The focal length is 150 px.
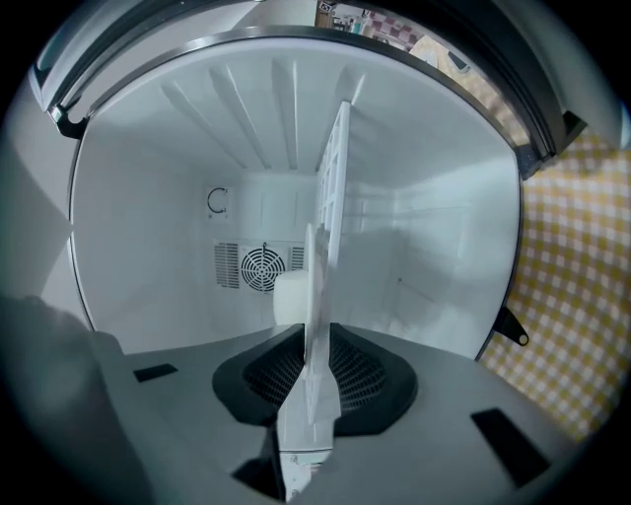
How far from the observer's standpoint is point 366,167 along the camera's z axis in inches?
7.23

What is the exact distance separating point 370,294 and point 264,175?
0.303 meters

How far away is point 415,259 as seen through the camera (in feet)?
0.720

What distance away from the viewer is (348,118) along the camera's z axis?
81 millimetres

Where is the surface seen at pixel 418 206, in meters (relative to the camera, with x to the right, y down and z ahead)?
(0.167, -0.076, 0.210)

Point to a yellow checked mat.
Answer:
(572, 277)

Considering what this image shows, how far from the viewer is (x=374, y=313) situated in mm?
301

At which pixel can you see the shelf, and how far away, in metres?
(341, 148), 0.085 metres

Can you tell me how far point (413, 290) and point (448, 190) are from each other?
0.526ft

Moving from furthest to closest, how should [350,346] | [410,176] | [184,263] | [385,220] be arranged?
[385,220] > [184,263] > [410,176] > [350,346]

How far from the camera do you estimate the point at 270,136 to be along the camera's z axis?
12.9 cm

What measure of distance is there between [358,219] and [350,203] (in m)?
0.032

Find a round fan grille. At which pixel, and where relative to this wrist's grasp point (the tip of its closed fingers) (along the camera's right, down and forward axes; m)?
(263, 264), offset (-0.085, -0.033, 0.148)

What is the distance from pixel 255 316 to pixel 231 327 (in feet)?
0.234

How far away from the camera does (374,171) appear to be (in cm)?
19.2

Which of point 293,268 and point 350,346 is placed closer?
point 350,346

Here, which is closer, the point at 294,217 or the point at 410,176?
the point at 410,176

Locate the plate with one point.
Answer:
(315, 297)

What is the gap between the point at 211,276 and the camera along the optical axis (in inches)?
10.12

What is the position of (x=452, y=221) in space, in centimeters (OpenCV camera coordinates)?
(17.5, -4.1, 15.1)

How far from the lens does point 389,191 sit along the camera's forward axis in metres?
0.256
